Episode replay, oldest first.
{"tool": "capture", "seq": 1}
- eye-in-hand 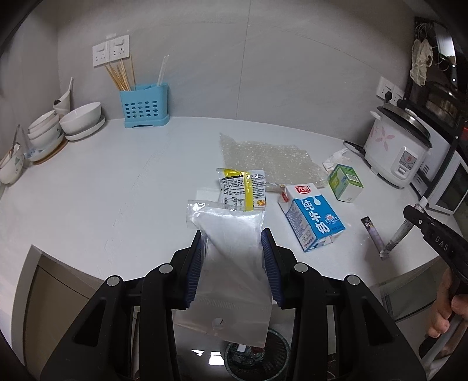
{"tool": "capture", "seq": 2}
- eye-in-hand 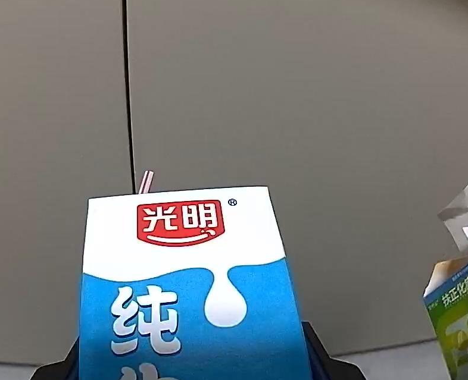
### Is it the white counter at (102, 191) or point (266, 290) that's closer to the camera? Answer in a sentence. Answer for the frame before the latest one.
Point (266, 290) is nearer.

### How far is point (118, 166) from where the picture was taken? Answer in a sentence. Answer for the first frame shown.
It's roughly 14.0 inches from the lens.

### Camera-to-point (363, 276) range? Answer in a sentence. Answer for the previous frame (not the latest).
Point (363, 276) sits about 8.5 inches away.

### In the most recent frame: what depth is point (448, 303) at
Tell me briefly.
6.4 inches, roughly.

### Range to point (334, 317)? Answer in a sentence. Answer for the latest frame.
That's 20.3 inches.

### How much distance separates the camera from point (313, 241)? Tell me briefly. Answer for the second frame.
Maybe 14.4 inches.

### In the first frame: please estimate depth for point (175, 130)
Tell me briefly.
Close to 19.7 inches.

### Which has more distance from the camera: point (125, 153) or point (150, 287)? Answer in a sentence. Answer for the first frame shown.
Point (125, 153) is further away.

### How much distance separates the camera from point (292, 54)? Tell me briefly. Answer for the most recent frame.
Looks like 8.6 inches.

